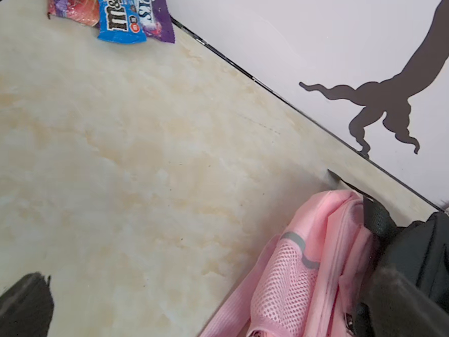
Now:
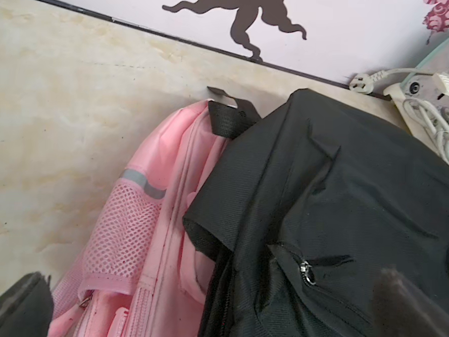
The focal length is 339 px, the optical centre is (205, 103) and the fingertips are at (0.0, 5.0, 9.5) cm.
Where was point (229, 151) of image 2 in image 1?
[391, 253]
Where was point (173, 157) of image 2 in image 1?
[322, 234]
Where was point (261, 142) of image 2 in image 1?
[413, 254]
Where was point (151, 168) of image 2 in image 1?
[308, 238]
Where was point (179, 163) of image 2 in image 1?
[332, 243]
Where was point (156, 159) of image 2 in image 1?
[311, 231]
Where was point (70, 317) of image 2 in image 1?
out of view
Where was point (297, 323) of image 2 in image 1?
out of view
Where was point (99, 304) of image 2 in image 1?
out of view
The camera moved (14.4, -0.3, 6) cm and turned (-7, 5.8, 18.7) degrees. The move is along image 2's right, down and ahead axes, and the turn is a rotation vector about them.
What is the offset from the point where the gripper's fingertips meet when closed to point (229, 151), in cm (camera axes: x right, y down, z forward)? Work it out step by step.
In image 1: (391, 253)
Lens distortion: small
Without the rotation = (391, 253) rotated by (7, -5.8, -18.7) degrees = (372, 145)
Parallax in x = 372 - 229 = 143 px
Pixels from centre = 372 - 205 = 167 px
Depth = (focal length * move right - pixels from centre * move ahead) / parallax = (339 * 14.4 - 167 * 6) / 143 = (4881.6 - 1002) / 143 = 3879.6 / 143 = 27.1 cm
Right of the camera ~ 1.9 cm
Down from the camera ~ 3.6 cm
From the fingertips = (right, down, depth) - fingertips = (1.9, 3.6, 27.1) - (0.0, 5.0, 9.5) = (1.9, -1.4, 17.6) cm
Would the fingertips close on that exact spot? no
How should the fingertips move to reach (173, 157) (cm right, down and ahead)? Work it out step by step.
In image 1: (322, 234)
Lens distortion: small
Without the rotation = (322, 234) rotated by (7, -5.8, -18.7) degrees = (309, 150)
Parallax in x = 309 - 173 = 136 px
Pixels from centre = 309 - 205 = 104 px
Depth = (focal length * move right - pixels from centre * move ahead) / parallax = (339 * 14.4 - 104 * 6) / 136 = (4881.6 - 624) / 136 = 4257.6 / 136 = 31.3 cm
Right of the camera ~ -3.0 cm
Down from the camera ~ 4.7 cm
From the fingertips = (right, down, depth) - fingertips = (-3.0, 4.7, 31.3) - (0.0, 5.0, 9.5) = (-3.0, -0.3, 21.8) cm
Would the fingertips close on that exact spot? no
